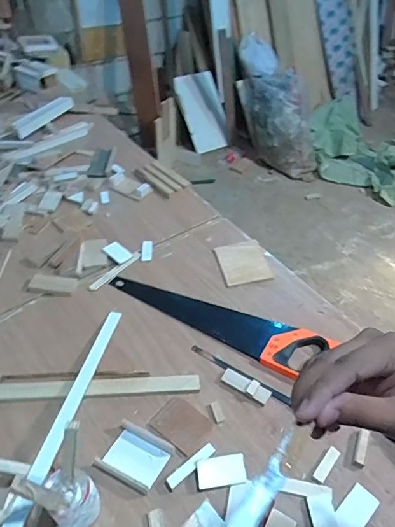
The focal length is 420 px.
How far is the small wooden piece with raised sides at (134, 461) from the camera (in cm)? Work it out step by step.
Endpoints: (113, 442), (160, 473)
True size ~ 9.1 cm
Size in pixels = sqrt((160 - 113)**2 + (473 - 442)**2) = 56 px
Distance from the camera = focal length * true size / size in pixels = 420 * 9.1 / 56 = 68.2 cm
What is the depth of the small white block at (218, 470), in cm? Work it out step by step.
Endpoints: (196, 476), (245, 467)
True size ~ 7.9 cm
Size in pixels = sqrt((245 - 196)**2 + (476 - 467)**2) = 50 px
Distance from the camera = focal length * true size / size in pixels = 420 * 7.9 / 50 = 66.4 cm
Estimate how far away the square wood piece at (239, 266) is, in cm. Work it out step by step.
Endpoints: (219, 269), (267, 259)
True size ~ 11.9 cm
Size in pixels = sqrt((267 - 219)**2 + (269 - 259)**2) = 49 px
Distance from the camera = focal length * true size / size in pixels = 420 * 11.9 / 49 = 102.0 cm
